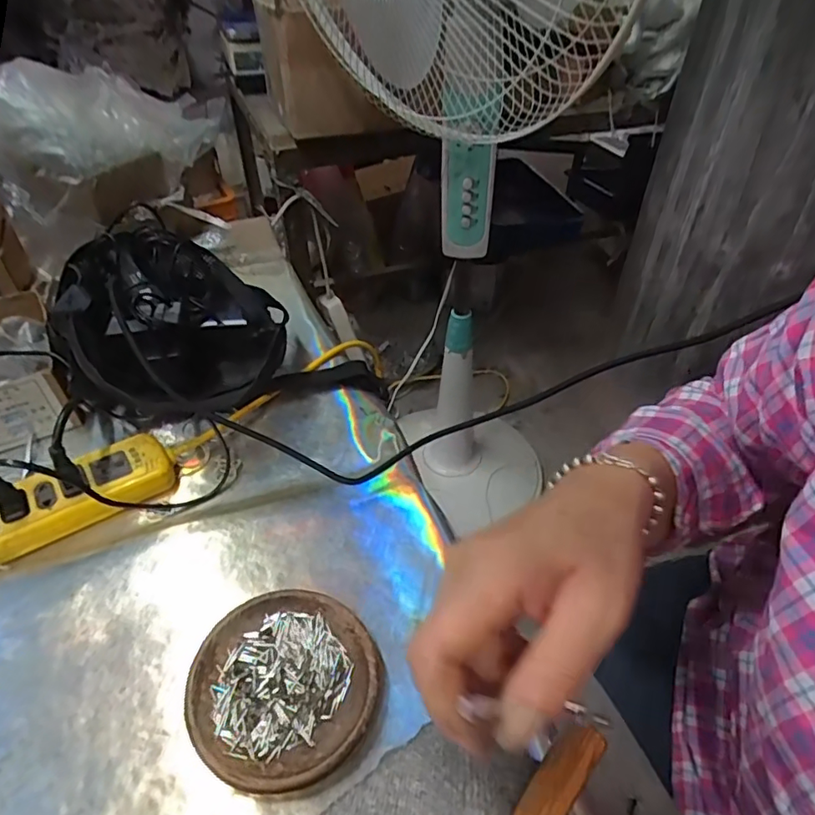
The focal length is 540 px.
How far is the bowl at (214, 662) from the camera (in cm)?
34.0
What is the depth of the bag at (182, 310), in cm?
55.4
